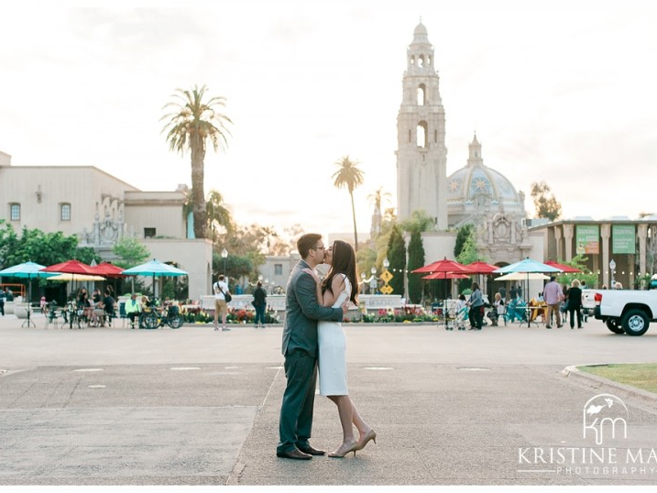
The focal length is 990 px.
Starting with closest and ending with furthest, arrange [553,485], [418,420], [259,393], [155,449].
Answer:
[553,485], [155,449], [418,420], [259,393]

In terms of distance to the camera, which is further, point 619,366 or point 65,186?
point 65,186

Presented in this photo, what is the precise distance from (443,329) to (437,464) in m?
26.0

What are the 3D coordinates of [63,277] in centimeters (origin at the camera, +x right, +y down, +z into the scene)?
(-1162, 135, 4344)

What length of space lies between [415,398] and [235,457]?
186 inches

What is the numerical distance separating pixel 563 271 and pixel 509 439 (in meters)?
31.3

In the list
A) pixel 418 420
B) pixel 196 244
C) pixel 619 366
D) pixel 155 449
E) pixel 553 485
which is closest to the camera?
pixel 553 485

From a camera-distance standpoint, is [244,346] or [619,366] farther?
[244,346]

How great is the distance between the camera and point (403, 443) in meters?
9.15

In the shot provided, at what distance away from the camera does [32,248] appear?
201ft

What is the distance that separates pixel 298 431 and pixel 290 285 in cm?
126

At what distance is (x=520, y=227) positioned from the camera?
3090 inches

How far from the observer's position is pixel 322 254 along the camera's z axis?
338 inches

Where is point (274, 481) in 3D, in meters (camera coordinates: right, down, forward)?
(-0.41, 1.76, 7.40)

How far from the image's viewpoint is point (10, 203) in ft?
245

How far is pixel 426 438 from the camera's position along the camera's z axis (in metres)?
9.40

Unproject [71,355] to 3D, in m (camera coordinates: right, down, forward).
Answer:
(-5.48, 2.31, 21.04)

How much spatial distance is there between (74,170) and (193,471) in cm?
7020

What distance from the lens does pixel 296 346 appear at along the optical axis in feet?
27.6

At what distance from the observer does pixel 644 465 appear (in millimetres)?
7919

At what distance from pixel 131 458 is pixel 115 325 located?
2949 centimetres

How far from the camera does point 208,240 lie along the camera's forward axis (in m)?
69.4

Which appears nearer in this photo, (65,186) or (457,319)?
(457,319)
